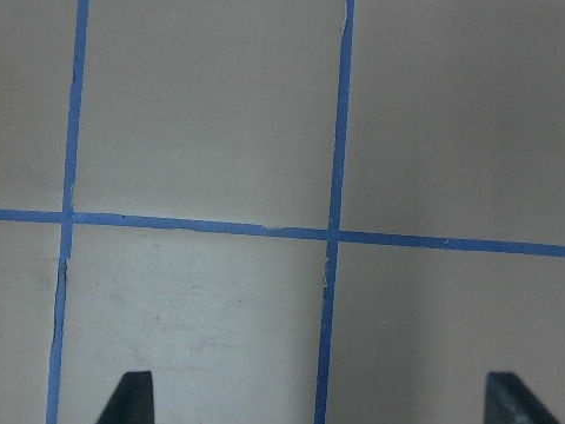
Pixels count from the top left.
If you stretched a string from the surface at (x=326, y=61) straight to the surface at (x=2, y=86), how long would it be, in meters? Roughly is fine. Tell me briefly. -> The surface at (x=326, y=61) and the surface at (x=2, y=86) sit about 0.29 m from each other.
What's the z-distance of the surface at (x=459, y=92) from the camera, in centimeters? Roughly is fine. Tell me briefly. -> From the lens, the surface at (x=459, y=92) is about 48 cm away.
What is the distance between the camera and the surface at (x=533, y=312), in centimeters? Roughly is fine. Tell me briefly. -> The z-distance from the camera to the surface at (x=533, y=312) is 49 cm.
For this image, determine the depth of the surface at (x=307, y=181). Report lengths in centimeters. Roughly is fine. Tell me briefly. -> The z-distance from the camera to the surface at (x=307, y=181) is 48 cm.
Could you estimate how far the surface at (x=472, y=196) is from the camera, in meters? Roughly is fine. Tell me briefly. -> The surface at (x=472, y=196) has a depth from the camera of 0.48 m.
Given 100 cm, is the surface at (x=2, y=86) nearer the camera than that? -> Yep
